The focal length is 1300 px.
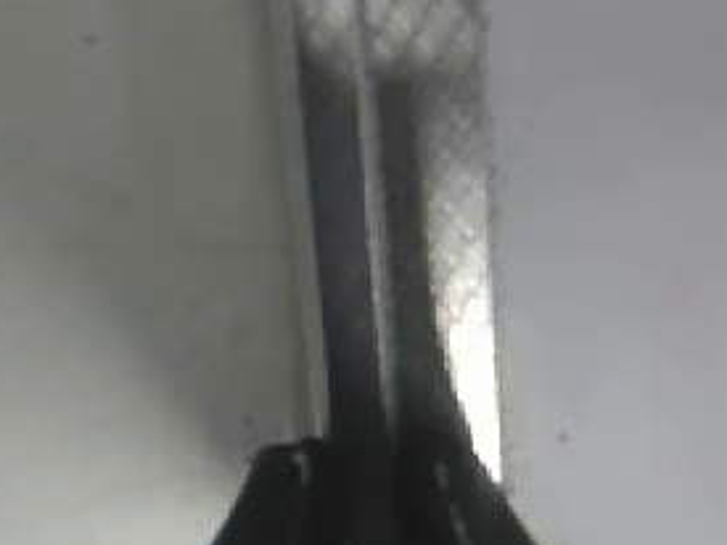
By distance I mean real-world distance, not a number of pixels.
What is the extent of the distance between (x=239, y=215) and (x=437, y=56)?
0.071ft

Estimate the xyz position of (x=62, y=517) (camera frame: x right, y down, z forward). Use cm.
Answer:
(-2.8, 2.2, 12.0)

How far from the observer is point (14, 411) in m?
0.12

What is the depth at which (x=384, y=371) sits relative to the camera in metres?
0.11

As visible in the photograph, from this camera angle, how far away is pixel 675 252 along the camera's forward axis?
0.12m

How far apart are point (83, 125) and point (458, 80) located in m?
0.03

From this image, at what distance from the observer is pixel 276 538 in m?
0.10

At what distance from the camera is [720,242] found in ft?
0.38

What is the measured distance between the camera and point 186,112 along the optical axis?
10.5 centimetres

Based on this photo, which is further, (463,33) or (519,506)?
(519,506)

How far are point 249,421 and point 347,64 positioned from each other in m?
0.04

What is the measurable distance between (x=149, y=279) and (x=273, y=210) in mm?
13

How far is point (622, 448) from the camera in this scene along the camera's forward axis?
0.400 feet

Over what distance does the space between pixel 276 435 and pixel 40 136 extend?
0.114ft

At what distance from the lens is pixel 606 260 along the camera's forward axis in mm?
114

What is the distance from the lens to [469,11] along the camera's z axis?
0.335ft

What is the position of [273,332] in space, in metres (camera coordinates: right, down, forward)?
(-0.008, 0.005, 0.114)

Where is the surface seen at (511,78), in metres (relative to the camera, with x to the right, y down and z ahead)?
(0.012, -0.016, 0.106)
